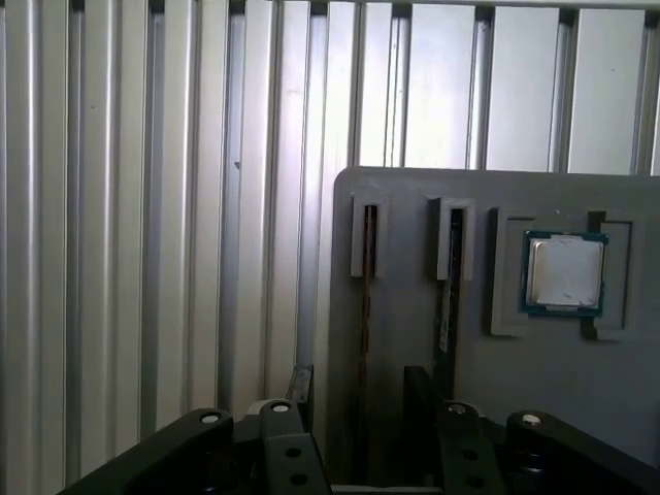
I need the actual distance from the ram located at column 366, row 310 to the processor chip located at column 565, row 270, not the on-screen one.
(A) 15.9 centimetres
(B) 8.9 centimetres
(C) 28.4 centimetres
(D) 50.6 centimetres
B
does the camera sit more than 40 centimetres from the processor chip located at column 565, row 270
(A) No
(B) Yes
A
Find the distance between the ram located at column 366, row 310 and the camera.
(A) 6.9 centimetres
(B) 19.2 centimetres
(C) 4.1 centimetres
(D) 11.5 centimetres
B
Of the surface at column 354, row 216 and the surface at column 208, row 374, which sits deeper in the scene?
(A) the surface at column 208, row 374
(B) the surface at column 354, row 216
A
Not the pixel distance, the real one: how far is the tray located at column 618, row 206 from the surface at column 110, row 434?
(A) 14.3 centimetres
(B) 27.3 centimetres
B
